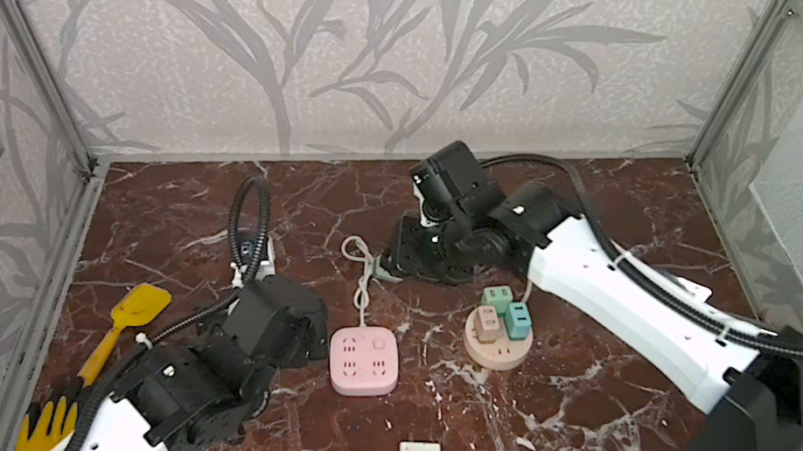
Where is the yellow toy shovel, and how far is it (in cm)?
(132, 308), 101.5 cm
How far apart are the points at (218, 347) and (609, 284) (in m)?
0.330
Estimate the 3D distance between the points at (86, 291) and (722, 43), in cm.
114.5
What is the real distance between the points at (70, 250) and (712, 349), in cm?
101.6
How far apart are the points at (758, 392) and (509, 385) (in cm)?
51.6
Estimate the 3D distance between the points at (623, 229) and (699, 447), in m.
0.697
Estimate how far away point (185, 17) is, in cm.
104.8
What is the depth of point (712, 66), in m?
1.134
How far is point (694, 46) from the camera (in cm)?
110.1
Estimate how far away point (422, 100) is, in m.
1.187
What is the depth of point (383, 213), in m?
1.172
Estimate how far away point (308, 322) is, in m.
0.560
